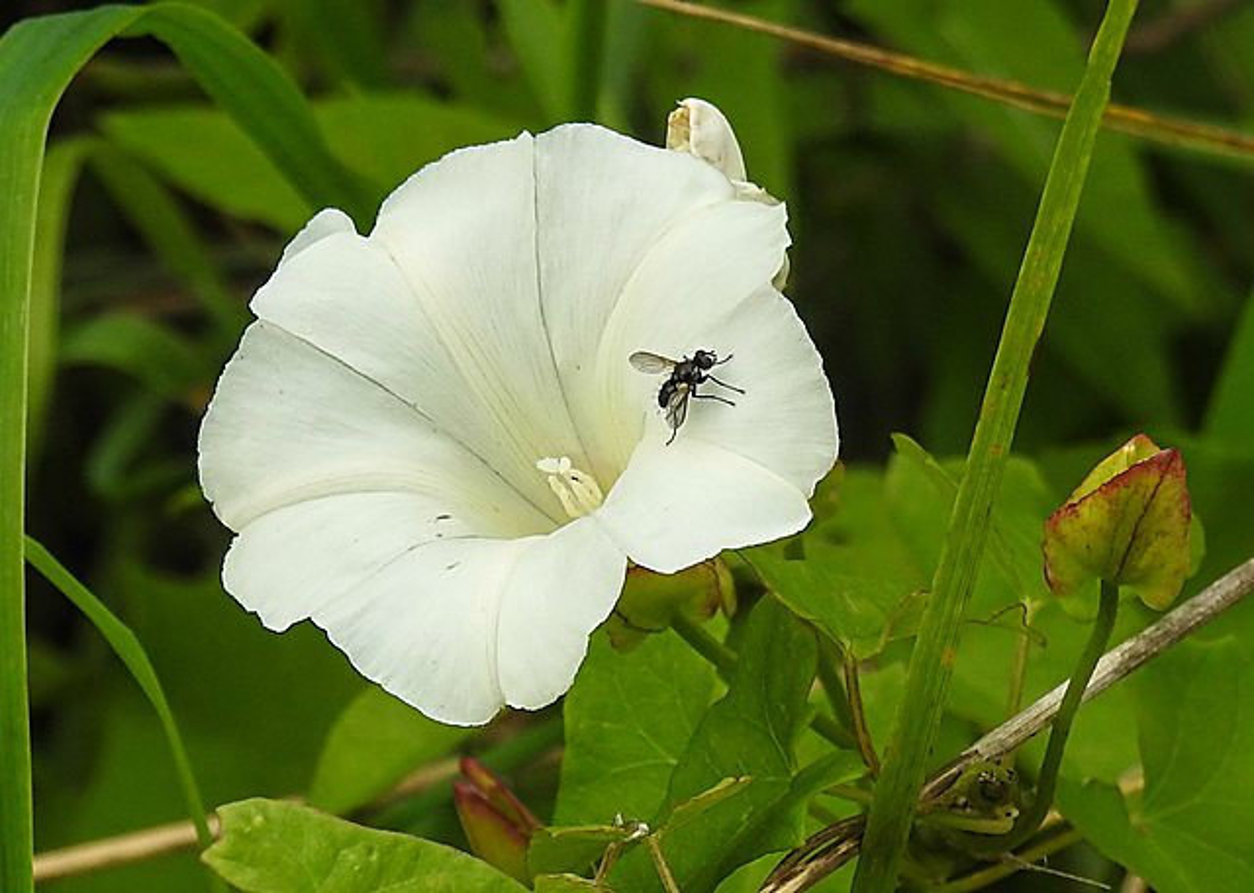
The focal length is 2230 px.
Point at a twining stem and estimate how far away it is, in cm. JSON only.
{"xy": [1059, 731], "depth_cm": 17.8}
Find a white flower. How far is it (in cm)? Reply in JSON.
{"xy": [506, 414], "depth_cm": 20.2}
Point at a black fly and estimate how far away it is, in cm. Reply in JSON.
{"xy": [682, 382], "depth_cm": 17.8}
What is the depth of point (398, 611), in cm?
17.4
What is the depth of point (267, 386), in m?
0.19
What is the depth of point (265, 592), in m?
0.18
